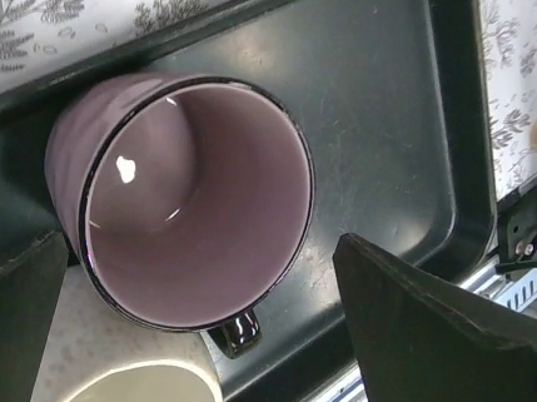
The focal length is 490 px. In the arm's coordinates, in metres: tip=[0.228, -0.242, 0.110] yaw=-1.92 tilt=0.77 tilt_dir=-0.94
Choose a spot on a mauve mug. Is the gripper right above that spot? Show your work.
Mauve mug: at (180, 173)
Where the gripper would land: (108, 177)
Offset right in the picture ≈ 0.034 m
Offset up in the picture ≈ 0.000 m
Picture right, in the arm's axes = (cos(yaw), sin(yaw)) = (cos(-1.92), sin(-1.92)) = (-0.342, -0.940)
Picture up, in the arm's axes = (-sin(yaw), cos(yaw)) = (0.940, -0.342)
Move = offset right * picture right + offset up * picture up = 0.034 * (-0.342, -0.940) + 0.000 * (0.940, -0.342) = (-0.012, -0.032) m
Goal = tip + move = (0.228, -0.242) + (-0.012, -0.032) = (0.216, -0.274) m
Distance to move = sqrt((-0.012)^2 + (-0.032)^2) = 0.034 m
Lined up (within 0.02 m)? 0.034 >= 0.02, so no
